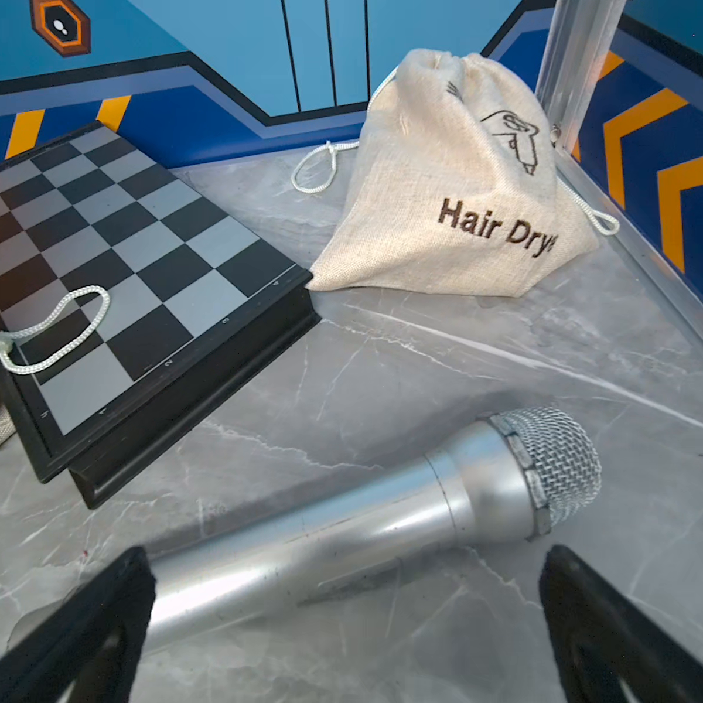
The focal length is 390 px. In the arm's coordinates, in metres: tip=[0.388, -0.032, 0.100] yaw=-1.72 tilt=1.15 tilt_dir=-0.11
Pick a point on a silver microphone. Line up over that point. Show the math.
Silver microphone: pixel (344, 535)
Going straight down, the gripper lands at: (365, 619)
Gap right in the image: about -0.006 m
Gap up in the image: about 0.020 m
Image right, in the arm's axes = (cos(yaw), sin(yaw)) = (cos(-1.72), sin(-1.72)) = (-0.149, -0.989)
Image up, in the arm's axes = (-sin(yaw), cos(yaw)) = (0.989, -0.149)
Move = gap right * image right + gap up * image up = -0.006 * (-0.149, -0.989) + 0.020 * (0.989, -0.149) = (0.021, 0.003) m
Goal = tip + move = (0.388, -0.032) + (0.021, 0.003) = (0.409, -0.029) m
Length of the move = sqrt(0.021^2 + 0.003^2) = 0.021 m
Lined up before the move (within 0.02 m)? 0.021 >= 0.02, so no
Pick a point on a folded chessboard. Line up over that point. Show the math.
Folded chessboard: pixel (124, 243)
Going straight down, the gripper lands at: (365, 619)
Gap right in the image: about -0.156 m
Gap up in the image: about 0.192 m
Image right, in the arm's axes = (cos(yaw), sin(yaw)) = (cos(-1.72), sin(-1.72)) = (-0.149, -0.989)
Image up, in the arm's axes = (-sin(yaw), cos(yaw)) = (0.989, -0.149)
Move = gap right * image right + gap up * image up = -0.156 * (-0.149, -0.989) + 0.192 * (0.989, -0.149) = (0.213, 0.126) m
Goal = tip + move = (0.388, -0.032) + (0.213, 0.126) = (0.601, 0.094) m
Length of the move = sqrt(0.213^2 + 0.126^2) = 0.247 m
Lined up before the move (within 0.02 m)? 0.247 >= 0.02, so no
